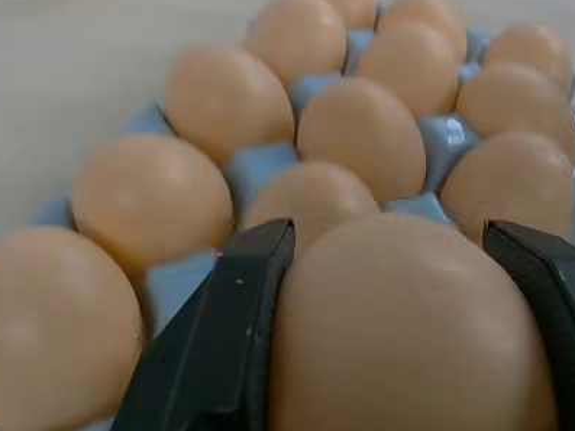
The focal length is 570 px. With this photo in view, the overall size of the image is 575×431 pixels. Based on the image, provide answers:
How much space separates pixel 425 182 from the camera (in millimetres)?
189

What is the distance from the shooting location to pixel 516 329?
6.8cm

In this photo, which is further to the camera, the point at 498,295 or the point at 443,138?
the point at 443,138

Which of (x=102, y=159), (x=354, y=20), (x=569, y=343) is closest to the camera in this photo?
(x=569, y=343)

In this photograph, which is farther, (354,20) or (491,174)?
(354,20)

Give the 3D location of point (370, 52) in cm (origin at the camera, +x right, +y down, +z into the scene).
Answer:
(3.2, -6.3, 21.7)

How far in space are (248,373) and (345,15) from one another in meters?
0.22

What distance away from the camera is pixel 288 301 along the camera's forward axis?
0.252 ft

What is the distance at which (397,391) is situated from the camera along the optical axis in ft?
0.21

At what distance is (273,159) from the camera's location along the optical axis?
178 mm

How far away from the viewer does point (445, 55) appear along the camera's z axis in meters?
0.21

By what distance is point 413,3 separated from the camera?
0.25 m

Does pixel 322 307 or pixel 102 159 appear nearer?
pixel 322 307

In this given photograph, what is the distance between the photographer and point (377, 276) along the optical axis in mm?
72

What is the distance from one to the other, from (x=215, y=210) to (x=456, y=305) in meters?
0.10

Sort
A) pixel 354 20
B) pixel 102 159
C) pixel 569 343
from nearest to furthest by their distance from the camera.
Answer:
1. pixel 569 343
2. pixel 102 159
3. pixel 354 20

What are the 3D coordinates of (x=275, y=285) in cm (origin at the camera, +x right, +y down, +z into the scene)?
(-0.2, 1.0, 8.1)

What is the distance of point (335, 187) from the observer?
0.15 m

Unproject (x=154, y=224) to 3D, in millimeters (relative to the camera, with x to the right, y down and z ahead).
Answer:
(-33, 2, 146)

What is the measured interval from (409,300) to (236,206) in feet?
0.36

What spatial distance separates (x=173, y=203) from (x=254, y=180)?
0.113ft

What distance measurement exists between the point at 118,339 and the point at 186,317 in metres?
0.06
